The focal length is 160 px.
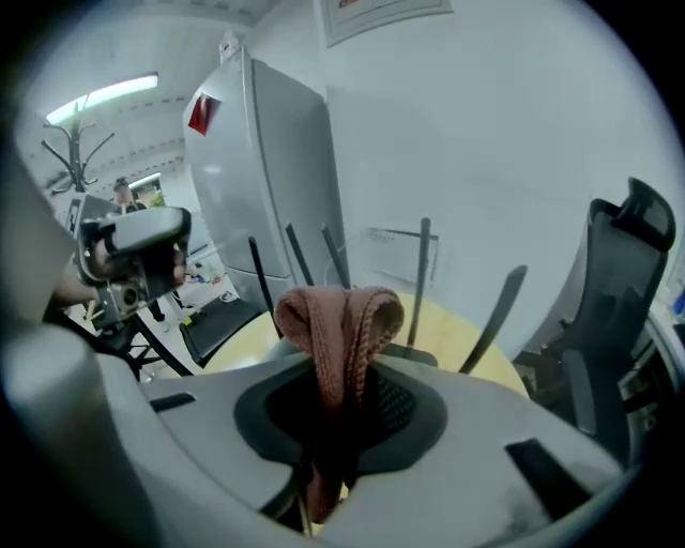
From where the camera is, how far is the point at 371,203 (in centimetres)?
58.5

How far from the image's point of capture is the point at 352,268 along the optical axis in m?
0.802

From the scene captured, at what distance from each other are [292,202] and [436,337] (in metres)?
0.625

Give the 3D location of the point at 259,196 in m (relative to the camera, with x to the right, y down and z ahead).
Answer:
(-0.259, -0.230, 0.445)

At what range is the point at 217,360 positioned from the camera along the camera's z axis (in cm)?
26.3

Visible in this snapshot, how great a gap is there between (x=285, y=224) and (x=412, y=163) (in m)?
0.483

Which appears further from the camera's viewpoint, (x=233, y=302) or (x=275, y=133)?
(x=233, y=302)

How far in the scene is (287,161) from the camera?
1.695 ft

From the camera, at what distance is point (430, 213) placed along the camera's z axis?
0.476 m

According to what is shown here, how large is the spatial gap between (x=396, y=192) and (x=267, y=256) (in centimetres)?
52.0

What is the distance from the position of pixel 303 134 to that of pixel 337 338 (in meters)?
0.802

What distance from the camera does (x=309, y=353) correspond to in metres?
0.090

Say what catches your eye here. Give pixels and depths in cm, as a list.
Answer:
- folded reddish-brown cloth (340, 322): 9.0 cm

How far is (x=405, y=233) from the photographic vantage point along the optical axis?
1.812 feet

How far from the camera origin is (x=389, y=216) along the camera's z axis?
56.9 centimetres

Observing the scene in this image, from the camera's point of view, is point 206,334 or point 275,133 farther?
point 206,334

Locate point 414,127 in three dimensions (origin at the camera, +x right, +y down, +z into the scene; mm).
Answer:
(219, -432, 369)

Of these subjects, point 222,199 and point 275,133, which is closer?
point 275,133
